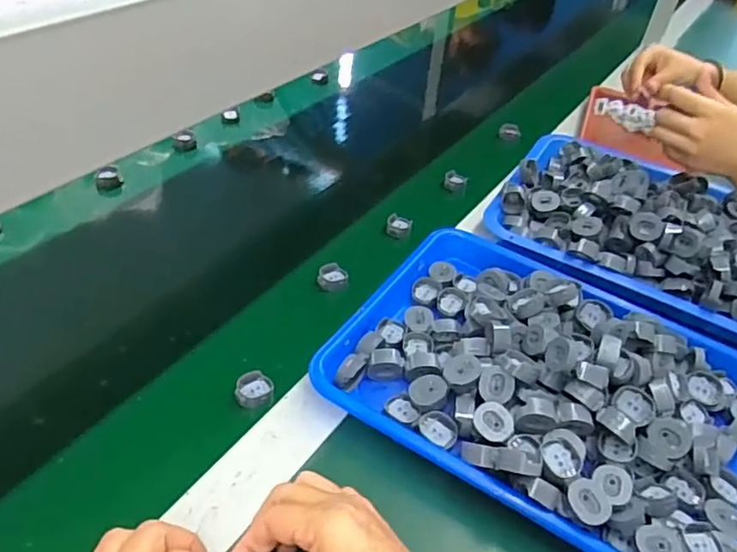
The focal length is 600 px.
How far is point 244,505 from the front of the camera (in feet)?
1.301

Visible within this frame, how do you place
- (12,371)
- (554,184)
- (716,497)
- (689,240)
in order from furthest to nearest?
(12,371)
(554,184)
(689,240)
(716,497)

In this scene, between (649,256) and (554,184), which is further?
(554,184)

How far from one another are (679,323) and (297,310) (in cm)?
34.6

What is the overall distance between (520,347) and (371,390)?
0.122 metres

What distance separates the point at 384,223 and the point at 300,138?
0.698m

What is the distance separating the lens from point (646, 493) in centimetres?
41.1

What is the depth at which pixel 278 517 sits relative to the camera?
12.95 inches

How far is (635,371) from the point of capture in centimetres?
44.6

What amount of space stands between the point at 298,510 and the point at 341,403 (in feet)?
0.403

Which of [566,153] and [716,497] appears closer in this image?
[716,497]

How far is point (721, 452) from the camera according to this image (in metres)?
0.436

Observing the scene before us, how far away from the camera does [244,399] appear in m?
0.461

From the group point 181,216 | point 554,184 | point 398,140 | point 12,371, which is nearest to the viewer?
point 554,184

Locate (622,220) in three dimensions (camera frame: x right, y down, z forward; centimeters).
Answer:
(25.3, -5.5, 59.9)

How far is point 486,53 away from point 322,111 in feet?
3.138

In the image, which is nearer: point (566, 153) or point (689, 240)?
point (689, 240)

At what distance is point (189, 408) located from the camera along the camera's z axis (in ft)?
1.516

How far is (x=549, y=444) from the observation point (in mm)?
407

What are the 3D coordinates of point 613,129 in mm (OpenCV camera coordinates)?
(352, -212, 865)

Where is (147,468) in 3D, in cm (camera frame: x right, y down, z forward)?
(-15.9, 13.9, 43.3)

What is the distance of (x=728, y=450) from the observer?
436mm

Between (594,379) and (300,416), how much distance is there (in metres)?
0.217
